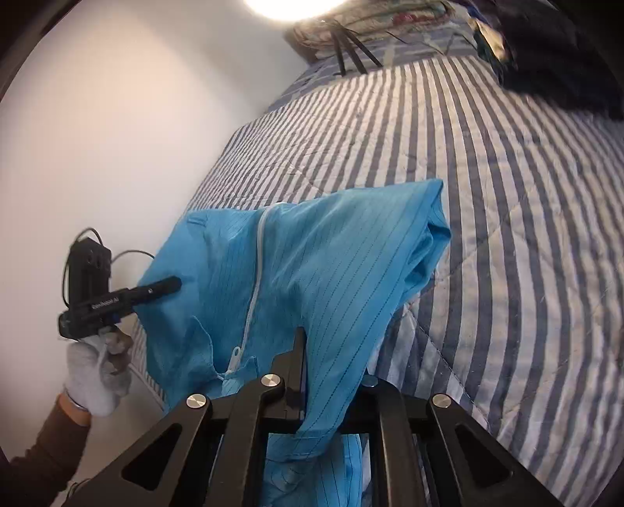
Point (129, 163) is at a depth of 36 cm.
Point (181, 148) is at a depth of 45 cm.
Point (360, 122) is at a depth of 34 cm.
